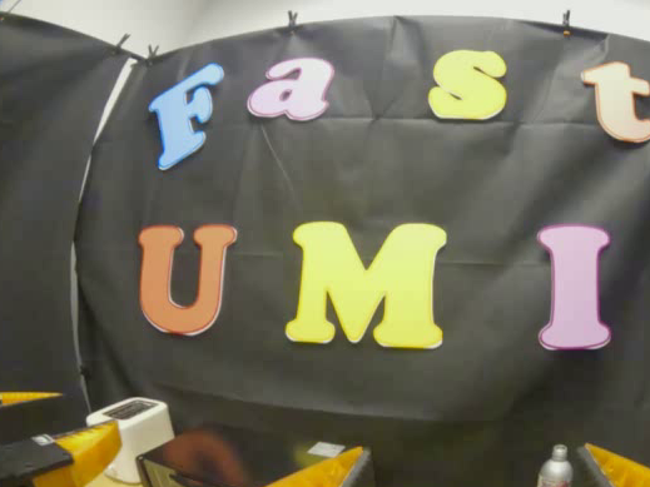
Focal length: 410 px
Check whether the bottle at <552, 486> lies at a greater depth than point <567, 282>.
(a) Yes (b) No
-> b
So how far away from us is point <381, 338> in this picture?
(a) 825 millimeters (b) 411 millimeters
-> a
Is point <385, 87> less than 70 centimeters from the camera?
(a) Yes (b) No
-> b
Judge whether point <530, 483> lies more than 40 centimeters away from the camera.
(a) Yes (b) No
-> a
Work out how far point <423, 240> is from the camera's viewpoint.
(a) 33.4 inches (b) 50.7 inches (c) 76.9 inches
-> a
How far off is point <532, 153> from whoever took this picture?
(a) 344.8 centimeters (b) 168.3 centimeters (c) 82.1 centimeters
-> c
